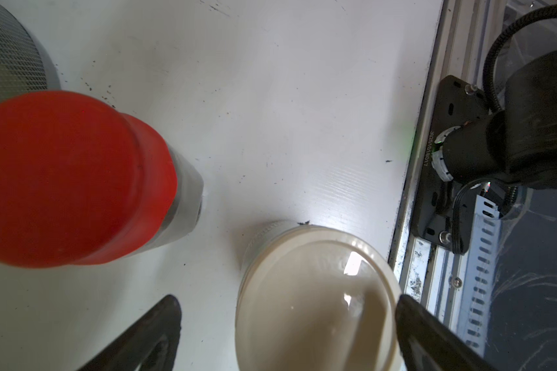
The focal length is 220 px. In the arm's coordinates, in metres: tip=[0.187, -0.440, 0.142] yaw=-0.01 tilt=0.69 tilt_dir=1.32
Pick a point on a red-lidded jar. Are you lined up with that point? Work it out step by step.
Red-lidded jar: at (87, 193)
Going straight down, the gripper lands at: (264, 264)
Gap right in the image ≈ -0.077 m
Gap up in the image ≈ 0.044 m
Image right, in the arm's axes = (cos(yaw), sin(yaw)) = (cos(-0.01), sin(-0.01)) = (1.000, -0.010)
Image up, in the arm's axes = (-sin(yaw), cos(yaw)) = (0.010, 1.000)
Move = gap right * image right + gap up * image up = -0.077 * (1.000, -0.010) + 0.044 * (0.010, 1.000) = (-0.077, 0.045) m
Goal = tip + move = (0.187, -0.440) + (-0.077, 0.045) = (0.110, -0.395) m
Distance to move = sqrt((-0.077)^2 + 0.045^2) = 0.089 m
Lined up (within 0.02 m)? 0.089 >= 0.02, so no
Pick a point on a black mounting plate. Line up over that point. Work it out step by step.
Black mounting plate: at (459, 107)
Going straight down, the gripper lands at: (264, 264)
Gap right in the image ≈ 0.235 m
Gap up in the image ≈ 0.167 m
Image right, in the arm's axes = (cos(yaw), sin(yaw)) = (cos(-0.01), sin(-0.01)) = (1.000, -0.010)
Image up, in the arm's axes = (-sin(yaw), cos(yaw)) = (0.010, 1.000)
Move = gap right * image right + gap up * image up = 0.235 * (1.000, -0.010) + 0.167 * (0.010, 1.000) = (0.237, 0.165) m
Goal = tip + move = (0.187, -0.440) + (0.237, 0.165) = (0.424, -0.275) m
Distance to move = sqrt(0.237^2 + 0.165^2) = 0.289 m
Lined up before the move (within 0.02 m)? 0.289 >= 0.02, so no
